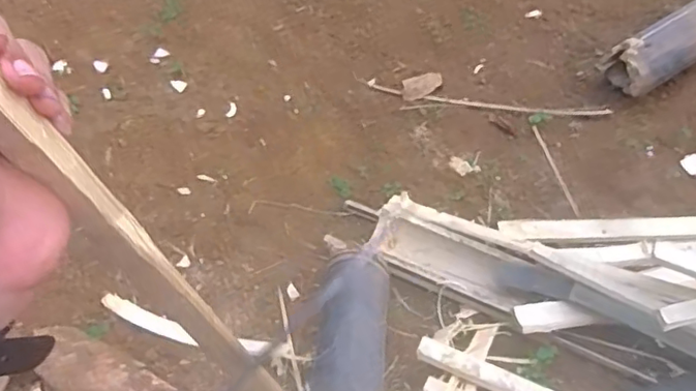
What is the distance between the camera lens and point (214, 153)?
1041 mm

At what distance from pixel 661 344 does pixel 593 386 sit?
10.4 cm

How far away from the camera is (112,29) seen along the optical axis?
4.082ft

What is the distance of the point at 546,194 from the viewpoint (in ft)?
3.311

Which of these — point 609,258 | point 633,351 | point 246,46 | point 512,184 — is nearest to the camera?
point 633,351

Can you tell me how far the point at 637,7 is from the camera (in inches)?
52.40

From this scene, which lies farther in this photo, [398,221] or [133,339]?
[398,221]

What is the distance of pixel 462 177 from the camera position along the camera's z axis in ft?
3.368

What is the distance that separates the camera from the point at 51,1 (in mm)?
1281

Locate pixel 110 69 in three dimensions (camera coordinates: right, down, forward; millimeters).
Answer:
(-439, -231, 1167)

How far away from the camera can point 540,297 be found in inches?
32.59

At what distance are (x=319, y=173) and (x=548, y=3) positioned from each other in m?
0.710

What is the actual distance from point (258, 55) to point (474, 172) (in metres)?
0.488

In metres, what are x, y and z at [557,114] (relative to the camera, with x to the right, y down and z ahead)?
(0.395, -0.152, 1.136)

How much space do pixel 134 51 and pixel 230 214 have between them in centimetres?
45.8

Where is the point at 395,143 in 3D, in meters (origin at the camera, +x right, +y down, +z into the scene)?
(0.084, -0.091, 1.072)

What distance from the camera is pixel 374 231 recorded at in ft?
3.033

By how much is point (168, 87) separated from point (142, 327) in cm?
48.5

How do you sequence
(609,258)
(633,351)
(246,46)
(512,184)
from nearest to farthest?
(633,351)
(609,258)
(512,184)
(246,46)

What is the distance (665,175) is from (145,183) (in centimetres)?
88.2

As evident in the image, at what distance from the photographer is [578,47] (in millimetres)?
1259

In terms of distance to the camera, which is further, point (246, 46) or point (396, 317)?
point (246, 46)

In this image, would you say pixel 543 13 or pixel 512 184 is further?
pixel 543 13
